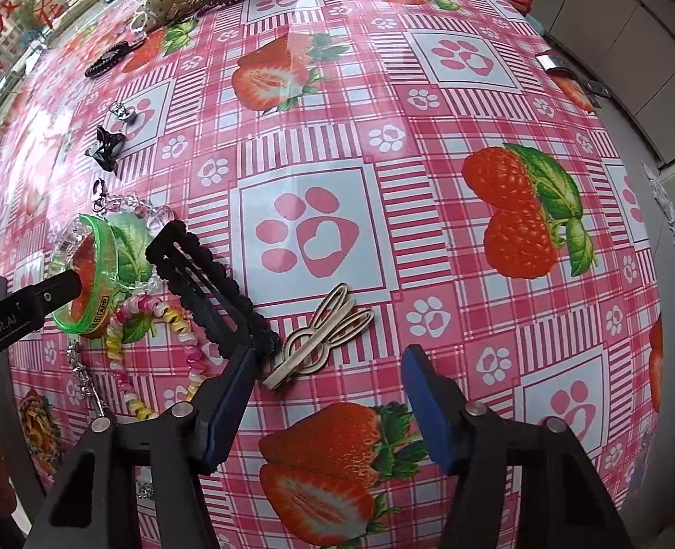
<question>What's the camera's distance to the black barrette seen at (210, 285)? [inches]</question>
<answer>Depth: 5.2 in.</answer>
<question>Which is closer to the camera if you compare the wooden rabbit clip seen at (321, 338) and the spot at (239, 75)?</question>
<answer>It's the wooden rabbit clip seen at (321, 338).</answer>
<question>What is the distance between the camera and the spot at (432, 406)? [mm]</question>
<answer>Somewhere near 79 mm.</answer>
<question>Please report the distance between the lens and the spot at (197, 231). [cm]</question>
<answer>14.3 cm.</answer>
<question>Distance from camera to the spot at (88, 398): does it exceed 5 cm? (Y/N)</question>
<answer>Y</answer>
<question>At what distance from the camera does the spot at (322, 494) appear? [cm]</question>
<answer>Roughly 11.4 cm from the viewpoint.</answer>
